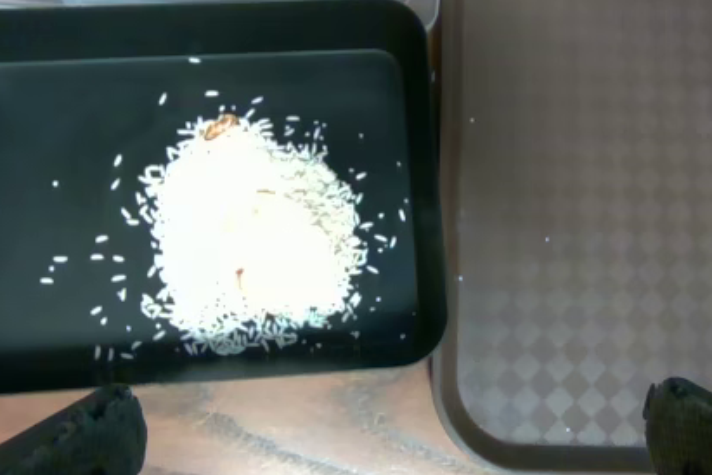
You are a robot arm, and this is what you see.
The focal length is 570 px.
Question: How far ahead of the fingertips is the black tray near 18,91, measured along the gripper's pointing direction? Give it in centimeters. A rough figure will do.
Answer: 24 cm.

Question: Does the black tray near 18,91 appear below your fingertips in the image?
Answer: No.

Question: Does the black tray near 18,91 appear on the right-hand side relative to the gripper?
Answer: No.

